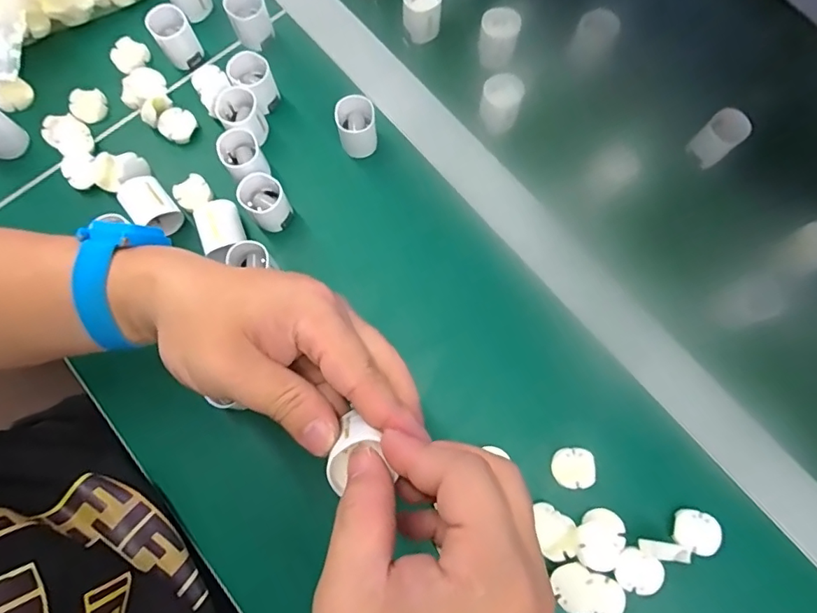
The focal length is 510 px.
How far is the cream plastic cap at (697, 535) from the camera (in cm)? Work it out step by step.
Endpoints: (672, 532), (722, 532)
True span ≈ 3.1 cm
Span in the image = 722 − 672 = 50 px
Depth = focal length × true span / span in the image = 510 × 3.1 / 50 = 31.6 cm
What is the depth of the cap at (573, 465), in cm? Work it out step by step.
Endpoints: (550, 468), (596, 468)
True span ≈ 3.0 cm
Span in the image = 596 − 550 = 46 px
Depth = focal length × true span / span in the image = 510 × 3.0 / 46 = 33.3 cm
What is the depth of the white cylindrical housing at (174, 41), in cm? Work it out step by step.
Endpoints: (154, 6), (196, 68)
True span ≈ 5.8 cm
Span in the image = √((196 − 154)² + (68 − 6)²) = 75 px
Depth = focal length × true span / span in the image = 510 × 5.8 / 75 = 39.4 cm
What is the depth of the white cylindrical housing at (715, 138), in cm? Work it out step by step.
Endpoints: (696, 156), (745, 114)
True span ≈ 4.9 cm
Span in the image = √((745 − 696)² + (156 − 114)²) = 65 px
Depth = focal length × true span / span in the image = 510 × 4.9 / 65 = 38.4 cm
